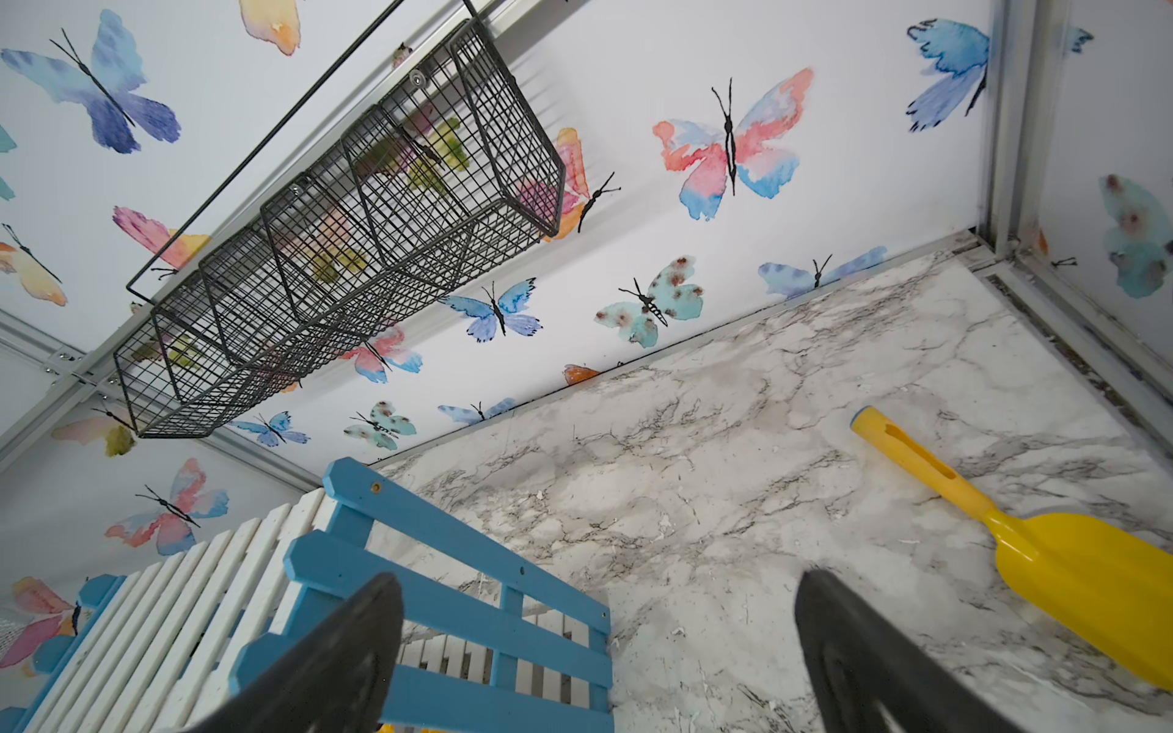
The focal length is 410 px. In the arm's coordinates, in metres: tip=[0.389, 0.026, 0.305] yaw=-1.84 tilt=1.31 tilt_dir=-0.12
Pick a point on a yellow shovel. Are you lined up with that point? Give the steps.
Yellow shovel: at (1073, 563)
Where the gripper would land if lowered straight down: below the picture
Gap right in the picture ≈ 0.184 m
Gap up in the picture ≈ 0.074 m
Picture right, in the arm's axes = (cos(yaw), sin(yaw)) = (cos(-1.84), sin(-1.84)) = (-0.266, -0.964)
Picture up, in the arm's axes = (-sin(yaw), cos(yaw)) = (0.964, -0.266)
Move = gap right · picture right + gap up · picture up = 0.184 · (-0.266, -0.964) + 0.074 · (0.964, -0.266) = (0.022, -0.197) m
New position = tip + move = (0.389, 0.026) + (0.022, -0.197) = (0.411, -0.171) m
Distance to move = √(0.022² + (-0.197)²) = 0.198 m
Lined up (within 0.02 m)? 0.198 ≥ 0.02, so no
